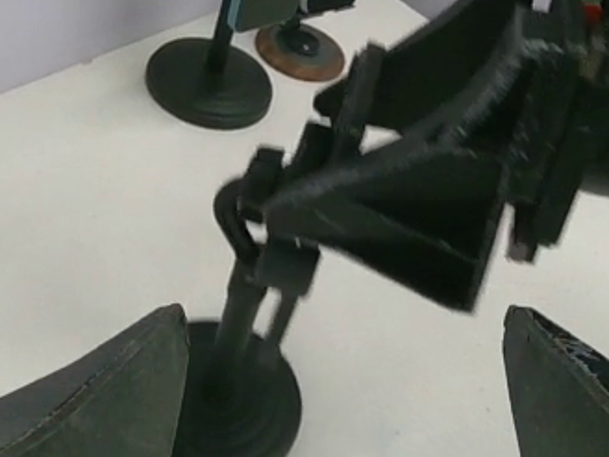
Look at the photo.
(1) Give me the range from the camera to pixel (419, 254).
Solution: 24.4 centimeters
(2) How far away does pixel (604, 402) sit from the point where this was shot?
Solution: 9.1 centimeters
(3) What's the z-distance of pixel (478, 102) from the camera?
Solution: 19.9 centimeters
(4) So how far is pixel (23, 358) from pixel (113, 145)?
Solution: 20.0 centimeters
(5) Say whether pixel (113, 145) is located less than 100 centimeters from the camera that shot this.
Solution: yep
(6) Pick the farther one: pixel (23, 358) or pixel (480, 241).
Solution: pixel (23, 358)
